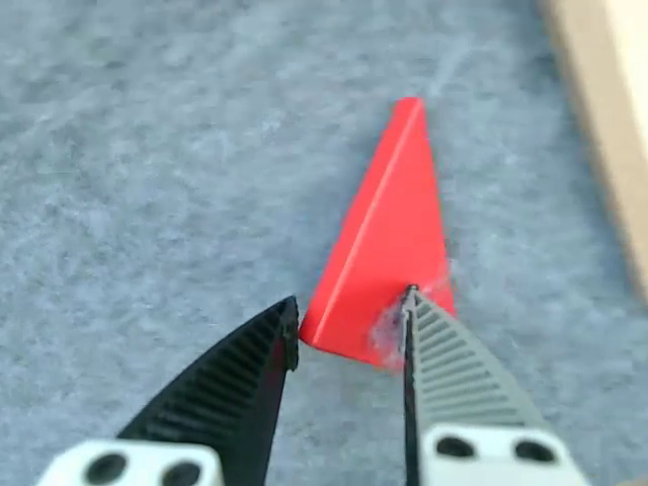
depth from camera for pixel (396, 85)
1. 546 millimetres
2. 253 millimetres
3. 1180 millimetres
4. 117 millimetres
4.
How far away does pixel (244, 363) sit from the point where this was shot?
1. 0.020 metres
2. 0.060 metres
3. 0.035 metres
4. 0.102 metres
4.
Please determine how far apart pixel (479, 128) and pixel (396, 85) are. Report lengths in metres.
0.025 metres
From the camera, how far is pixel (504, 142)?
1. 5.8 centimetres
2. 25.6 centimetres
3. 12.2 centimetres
3.
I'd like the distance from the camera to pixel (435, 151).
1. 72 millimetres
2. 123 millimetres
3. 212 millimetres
2.
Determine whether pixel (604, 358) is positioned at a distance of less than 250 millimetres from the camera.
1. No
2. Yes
2.
